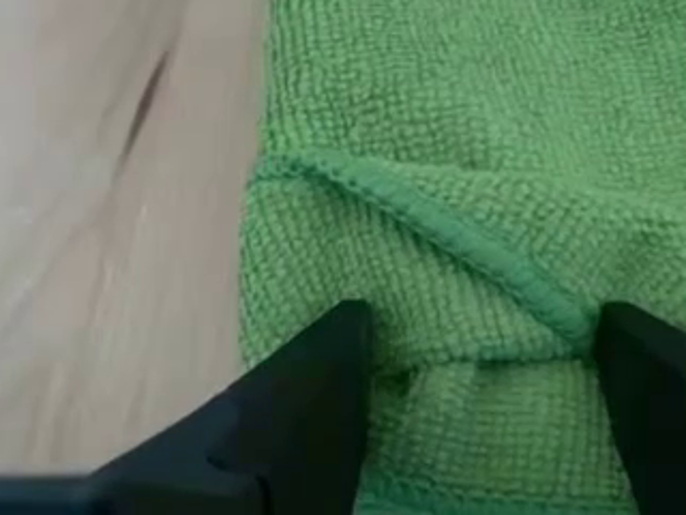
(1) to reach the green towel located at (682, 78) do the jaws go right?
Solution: Yes
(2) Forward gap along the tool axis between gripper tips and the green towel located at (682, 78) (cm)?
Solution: 4.1 centimeters
